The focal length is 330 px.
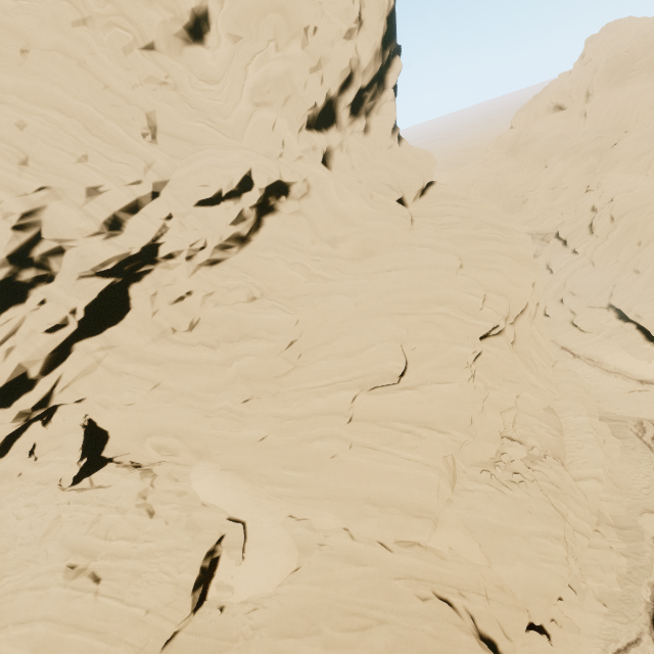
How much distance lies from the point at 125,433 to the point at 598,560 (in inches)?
1101

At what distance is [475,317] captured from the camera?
773 inches

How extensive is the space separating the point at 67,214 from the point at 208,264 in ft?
23.8

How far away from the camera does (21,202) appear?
15102 millimetres

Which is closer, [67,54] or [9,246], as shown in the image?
[9,246]

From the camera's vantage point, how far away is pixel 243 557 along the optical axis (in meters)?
15.1

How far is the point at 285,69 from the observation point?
1942cm

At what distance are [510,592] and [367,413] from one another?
10.3 metres

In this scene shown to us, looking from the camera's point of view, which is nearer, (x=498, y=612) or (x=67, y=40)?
(x=498, y=612)

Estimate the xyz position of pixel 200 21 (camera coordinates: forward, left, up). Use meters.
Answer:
(21.48, 8.29, 20.04)

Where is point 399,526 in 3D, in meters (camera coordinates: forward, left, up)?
(15.55, -3.43, -9.50)

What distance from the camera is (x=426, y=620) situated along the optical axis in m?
13.0

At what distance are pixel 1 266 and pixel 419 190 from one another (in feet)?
85.0

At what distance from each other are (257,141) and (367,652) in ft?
86.6

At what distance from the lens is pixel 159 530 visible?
604 inches

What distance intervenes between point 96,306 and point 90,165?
24.9 ft

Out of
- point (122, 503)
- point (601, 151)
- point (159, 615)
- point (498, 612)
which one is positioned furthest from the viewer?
point (601, 151)

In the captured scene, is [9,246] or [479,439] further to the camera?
[479,439]

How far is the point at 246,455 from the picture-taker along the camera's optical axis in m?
17.7

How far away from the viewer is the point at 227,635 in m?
13.6

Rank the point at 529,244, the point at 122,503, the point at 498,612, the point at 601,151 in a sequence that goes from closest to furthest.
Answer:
the point at 498,612, the point at 122,503, the point at 529,244, the point at 601,151

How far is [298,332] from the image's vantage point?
2003cm

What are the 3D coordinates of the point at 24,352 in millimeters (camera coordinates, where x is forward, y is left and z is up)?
(17250, 15983, -1321)
